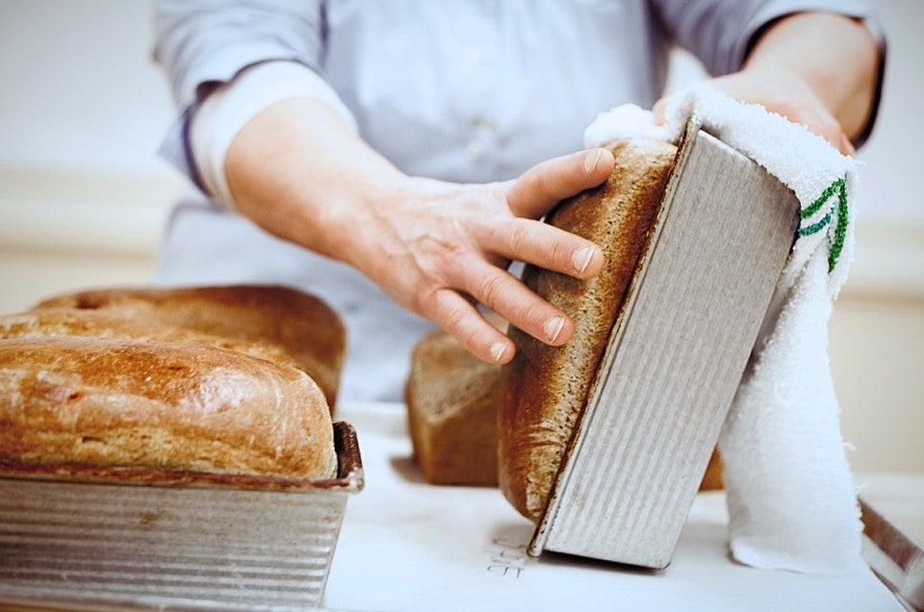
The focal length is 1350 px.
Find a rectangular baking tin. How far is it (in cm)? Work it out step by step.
Location: (674, 358)
Opposite edges: (597, 558), (747, 158)
Span in pixels = sqrt((747 - 597)^2 + (558 - 158)^2) = 427 px
True span ≈ 26.2 cm
Distance = focal length * true span / span in pixels = 1350 * 26.2 / 427 = 82.8 cm
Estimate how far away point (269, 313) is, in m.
1.170
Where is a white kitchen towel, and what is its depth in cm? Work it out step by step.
Location: (788, 349)
Opposite edges: (750, 107), (811, 569)
Span in pixels = sqrt((811 - 750)^2 + (569 - 107)^2) = 466 px
True span ≈ 29.9 cm
Distance = focal length * true span / span in pixels = 1350 * 29.9 / 466 = 86.6 cm
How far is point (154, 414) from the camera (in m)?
0.720
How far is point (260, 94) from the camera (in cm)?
115.9
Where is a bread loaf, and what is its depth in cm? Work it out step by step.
Location: (593, 315)
Opposite edges: (509, 499), (645, 141)
Span in pixels = sqrt((645 - 509)^2 + (499 - 141)^2) = 383 px
True span ≈ 23.8 cm
Distance = focal length * true span / span in pixels = 1350 * 23.8 / 383 = 83.9 cm
